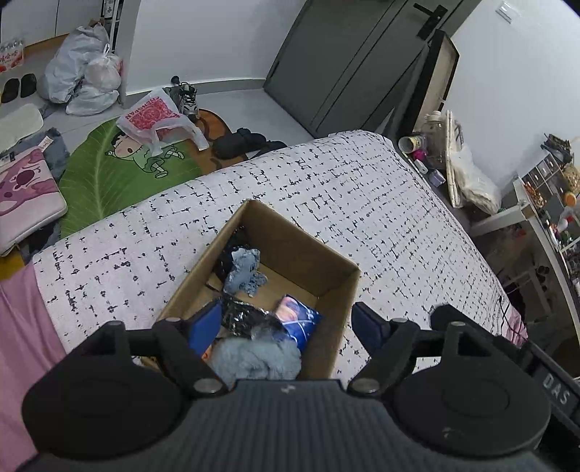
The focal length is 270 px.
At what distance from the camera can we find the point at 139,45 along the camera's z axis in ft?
2.531

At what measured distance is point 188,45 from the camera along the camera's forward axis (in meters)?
0.937

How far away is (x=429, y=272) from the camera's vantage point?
1.639 feet

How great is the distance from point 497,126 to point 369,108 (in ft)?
2.091

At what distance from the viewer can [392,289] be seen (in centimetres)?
43.1

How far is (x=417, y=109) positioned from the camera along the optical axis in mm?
748

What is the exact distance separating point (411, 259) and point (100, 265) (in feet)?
1.699

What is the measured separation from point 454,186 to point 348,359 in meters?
0.745

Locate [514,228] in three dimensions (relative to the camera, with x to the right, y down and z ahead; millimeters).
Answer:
(925, -55, 807)

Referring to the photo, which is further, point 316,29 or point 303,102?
point 303,102

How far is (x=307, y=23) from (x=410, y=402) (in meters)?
1.669

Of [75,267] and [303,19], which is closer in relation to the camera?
[75,267]

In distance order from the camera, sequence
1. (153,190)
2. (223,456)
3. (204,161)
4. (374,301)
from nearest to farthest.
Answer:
1. (223,456)
2. (374,301)
3. (153,190)
4. (204,161)

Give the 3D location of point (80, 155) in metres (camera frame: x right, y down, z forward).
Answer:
(-0.790, -0.329, 0.767)

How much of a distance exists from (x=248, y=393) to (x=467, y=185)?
989mm

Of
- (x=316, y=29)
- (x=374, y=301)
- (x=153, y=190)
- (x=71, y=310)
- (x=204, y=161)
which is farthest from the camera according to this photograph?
(x=316, y=29)

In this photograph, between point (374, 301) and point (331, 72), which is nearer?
point (374, 301)

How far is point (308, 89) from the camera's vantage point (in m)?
1.358

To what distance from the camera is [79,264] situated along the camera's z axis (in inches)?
9.54

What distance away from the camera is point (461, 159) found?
2.559 feet

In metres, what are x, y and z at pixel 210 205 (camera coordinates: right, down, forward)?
(-0.109, -0.052, 0.368)

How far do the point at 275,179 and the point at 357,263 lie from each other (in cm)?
19.4

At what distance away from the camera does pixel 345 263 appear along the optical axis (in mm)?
304
